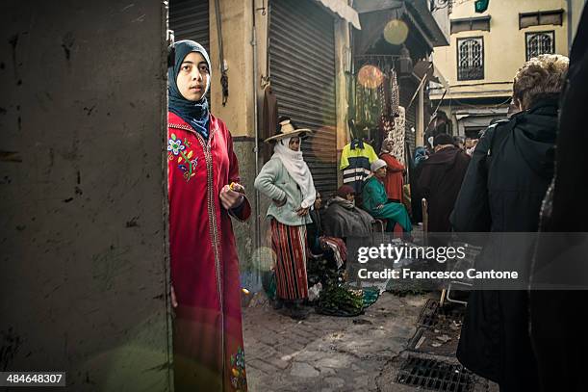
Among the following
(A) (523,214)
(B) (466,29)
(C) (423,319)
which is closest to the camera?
(A) (523,214)

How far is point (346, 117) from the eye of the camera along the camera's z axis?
7.89 metres

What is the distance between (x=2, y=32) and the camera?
0.95m

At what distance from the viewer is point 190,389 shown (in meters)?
2.15

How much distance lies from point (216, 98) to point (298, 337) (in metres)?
3.22

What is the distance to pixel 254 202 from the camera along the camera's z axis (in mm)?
5398

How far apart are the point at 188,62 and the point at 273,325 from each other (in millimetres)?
3195

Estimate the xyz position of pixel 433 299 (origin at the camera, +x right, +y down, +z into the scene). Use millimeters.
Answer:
(1836, 1355, 5441)

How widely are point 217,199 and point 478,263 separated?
159 centimetres

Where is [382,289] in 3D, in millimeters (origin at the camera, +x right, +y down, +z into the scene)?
(1273, 1343, 5944)

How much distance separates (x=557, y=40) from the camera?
2199 centimetres

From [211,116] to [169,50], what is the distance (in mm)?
1010

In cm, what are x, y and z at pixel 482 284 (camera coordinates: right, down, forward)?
(108, 51, 237)

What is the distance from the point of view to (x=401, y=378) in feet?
10.8

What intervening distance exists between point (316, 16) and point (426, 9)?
4.95m

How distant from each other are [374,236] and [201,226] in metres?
5.35

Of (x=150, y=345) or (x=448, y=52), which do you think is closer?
(x=150, y=345)

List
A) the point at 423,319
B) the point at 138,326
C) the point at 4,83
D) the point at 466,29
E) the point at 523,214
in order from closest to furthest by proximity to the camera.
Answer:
the point at 4,83 < the point at 138,326 < the point at 523,214 < the point at 423,319 < the point at 466,29

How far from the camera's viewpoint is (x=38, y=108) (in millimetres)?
1020

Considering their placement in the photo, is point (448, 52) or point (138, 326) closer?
point (138, 326)

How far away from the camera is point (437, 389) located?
3.09 meters

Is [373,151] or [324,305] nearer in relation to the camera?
[324,305]

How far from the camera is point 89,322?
1.11 m
